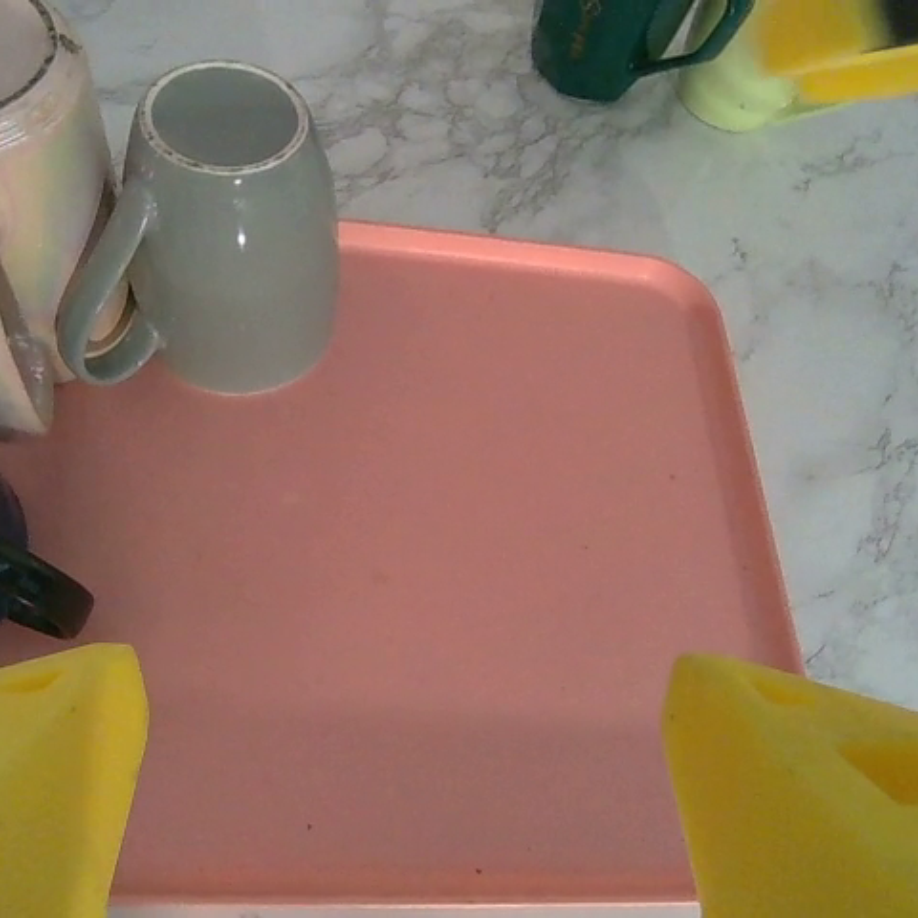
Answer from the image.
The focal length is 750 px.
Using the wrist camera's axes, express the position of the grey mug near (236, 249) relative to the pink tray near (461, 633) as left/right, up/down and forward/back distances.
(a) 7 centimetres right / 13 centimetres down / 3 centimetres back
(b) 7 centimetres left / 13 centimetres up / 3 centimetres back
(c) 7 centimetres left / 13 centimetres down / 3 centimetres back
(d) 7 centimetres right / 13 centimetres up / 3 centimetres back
b
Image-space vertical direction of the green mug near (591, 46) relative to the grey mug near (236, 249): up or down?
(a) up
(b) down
a
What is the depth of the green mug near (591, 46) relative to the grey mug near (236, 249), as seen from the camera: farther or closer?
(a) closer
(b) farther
b
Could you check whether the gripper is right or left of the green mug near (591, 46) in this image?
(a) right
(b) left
b
